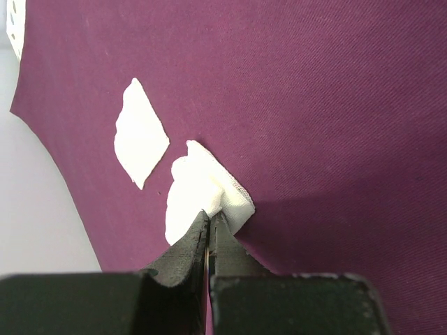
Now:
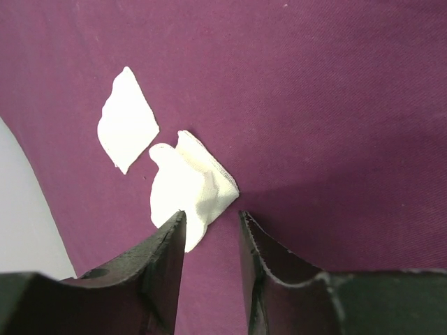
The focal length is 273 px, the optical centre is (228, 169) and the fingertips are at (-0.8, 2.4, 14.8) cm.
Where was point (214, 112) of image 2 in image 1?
[221, 118]
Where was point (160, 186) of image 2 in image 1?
[175, 201]
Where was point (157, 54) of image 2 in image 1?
[161, 61]
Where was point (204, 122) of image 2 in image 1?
[212, 130]
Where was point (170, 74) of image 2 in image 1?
[174, 81]
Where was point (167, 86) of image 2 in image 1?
[172, 94]
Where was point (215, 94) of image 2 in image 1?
[220, 99]
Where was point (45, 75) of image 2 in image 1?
[67, 94]
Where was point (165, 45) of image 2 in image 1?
[167, 51]
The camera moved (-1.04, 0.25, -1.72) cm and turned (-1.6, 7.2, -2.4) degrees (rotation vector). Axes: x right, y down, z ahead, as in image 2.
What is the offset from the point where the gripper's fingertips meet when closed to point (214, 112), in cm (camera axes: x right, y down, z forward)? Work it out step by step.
In image 1: (221, 118)
Lens distortion: small
With the camera's turn undone = (221, 118) rotated by (1.6, -7.2, 2.4) degrees = (189, 108)
Parallax in x = 189 − 214 = -25 px
Pixels from centre = 189 − 228 = -39 px
Depth = (focal length × move right − pixels from centre × move ahead) ÷ parallax = (273 × (-1.04) − (-39) × (-1.72)) ÷ (-25) = (-283.92 − 67.08) ÷ (-25) = -351 ÷ (-25) = 14.0 cm
Right of the camera = (x − centre x) × depth ÷ focal length = (214 − 228) × 14.0 ÷ 273 = -0.7 cm
Down from the camera = (y − centre y) × depth ÷ focal length = (112 − 169) × 14.0 ÷ 273 = -2.9 cm
From the fingertips = (right, down, depth) − fingertips = (-0.7, -2.9, 14.0) − (-0.8, 2.4, 14.8) = (0.1, -5.3, -0.8) cm
Between the fingers? no
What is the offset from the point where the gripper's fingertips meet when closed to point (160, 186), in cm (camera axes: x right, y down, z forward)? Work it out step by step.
In image 1: (175, 201)
Lens distortion: small
With the camera's turn undone = (175, 201) rotated by (1.6, -7.2, 2.4) degrees = (137, 191)
Parallax in x = 137 − 160 = -23 px
Pixels from centre = 137 − 228 = -91 px
Depth = (focal length × move right − pixels from centre × move ahead) ÷ parallax = (273 × (-1.04) − (-91) × (-1.72)) ÷ (-23) = (-283.92 − 156.52) ÷ (-23) = -440.44 ÷ (-23) = 19.1 cm
Right of the camera = (x − centre x) × depth ÷ focal length = (160 − 228) × 19.1 ÷ 273 = -4.8 cm
Down from the camera = (y − centre y) × depth ÷ focal length = (186 − 169) × 19.1 ÷ 273 = 1.2 cm
From the fingertips = (right, down, depth) − fingertips = (-4.8, 1.2, 19.1) − (-0.8, 2.4, 14.8) = (-4.0, -1.2, 4.3) cm
Between the fingers? no
